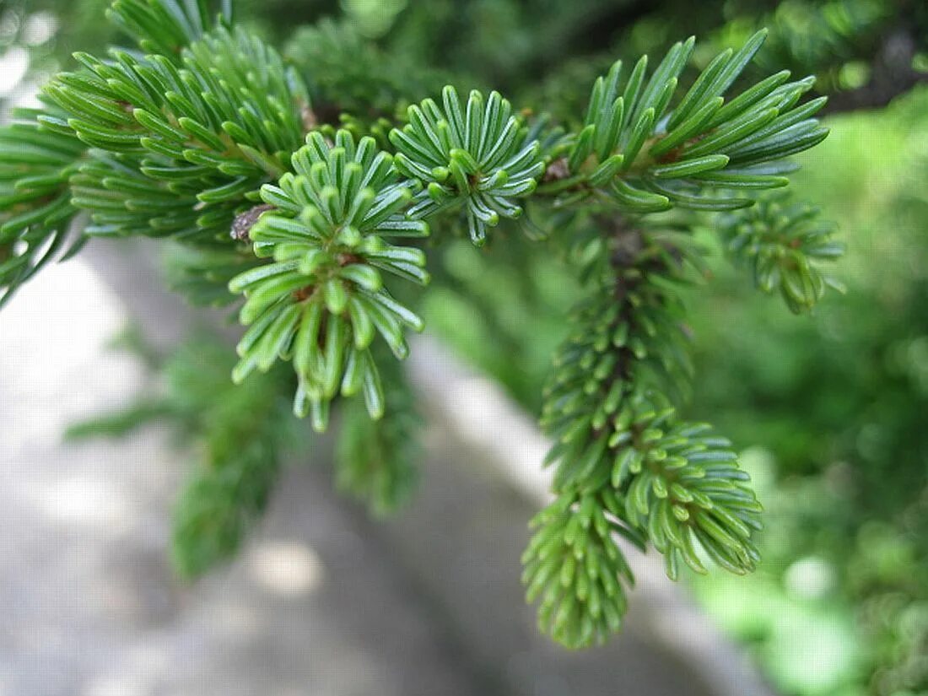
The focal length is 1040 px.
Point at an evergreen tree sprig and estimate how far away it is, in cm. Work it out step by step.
Position in the image: (631, 450)
Endpoints: (616, 628), (642, 231)
Size in the image = sqrt((642 - 616)^2 + (628 - 231)^2) = 398 px
Physical size: about 8.0 cm
Depth = focal length * physical size / size in the image = 1040 * 8.0 / 398 = 20.9 cm
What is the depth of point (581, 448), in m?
0.214
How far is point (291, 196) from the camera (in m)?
0.166
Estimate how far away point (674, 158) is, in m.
0.184
